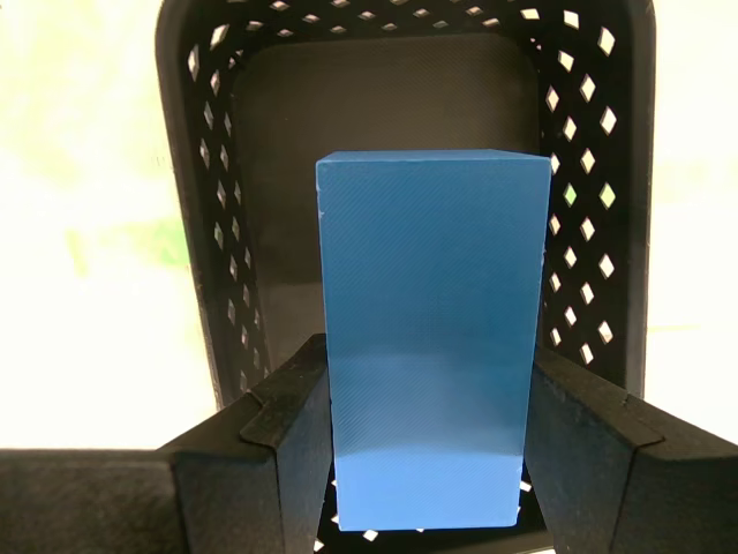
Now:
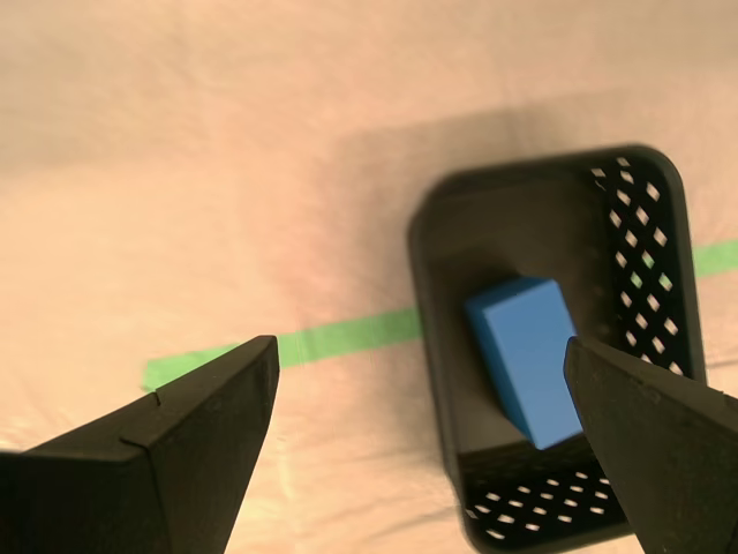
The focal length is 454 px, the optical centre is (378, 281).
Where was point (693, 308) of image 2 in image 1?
[640, 237]
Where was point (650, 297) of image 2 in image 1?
[586, 221]
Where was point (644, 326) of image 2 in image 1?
[572, 264]
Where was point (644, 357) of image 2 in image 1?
[568, 311]
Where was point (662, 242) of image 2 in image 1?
[609, 128]
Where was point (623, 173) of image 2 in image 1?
[567, 13]
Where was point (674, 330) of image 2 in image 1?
[609, 270]
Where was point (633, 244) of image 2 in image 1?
[571, 136]
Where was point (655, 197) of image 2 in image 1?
[608, 50]
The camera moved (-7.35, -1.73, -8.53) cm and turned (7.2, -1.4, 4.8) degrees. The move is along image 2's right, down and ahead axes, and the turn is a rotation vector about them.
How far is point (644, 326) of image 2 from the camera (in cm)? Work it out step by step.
Same point in image 1: (572, 264)
Lens distortion: small
Without the rotation = (572, 264) rotated by (-7.2, 1.4, -4.8) degrees = (586, 304)
Parallax in x = 586 - 644 = -58 px
Pixels from centre = 586 - 378 = 208 px
Depth = (focal length · move right - pixels from centre · move ahead) / parallax = (454 · (-7.35) - 208 · (-8.53)) / (-58) = (-3336.9 - (-1774.24)) / (-58) = -1562.66 / (-58) = 26.9 cm
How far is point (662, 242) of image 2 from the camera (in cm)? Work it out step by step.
Same point in image 1: (609, 128)
Lens distortion: small
Without the rotation = (609, 128) rotated by (-7.2, 1.4, -4.8) degrees = (603, 169)
Parallax in y = 169 - 242 = -73 px
Pixels from centre = 169 - 281 = -112 px
Depth = (focal length · move down - pixels from centre · move ahead) / parallax = (454 · (-1.73) - (-112) · (-8.53)) / (-73) = (-785.42 - 955.36) / (-73) = -1740.78 / (-73) = 23.8 cm
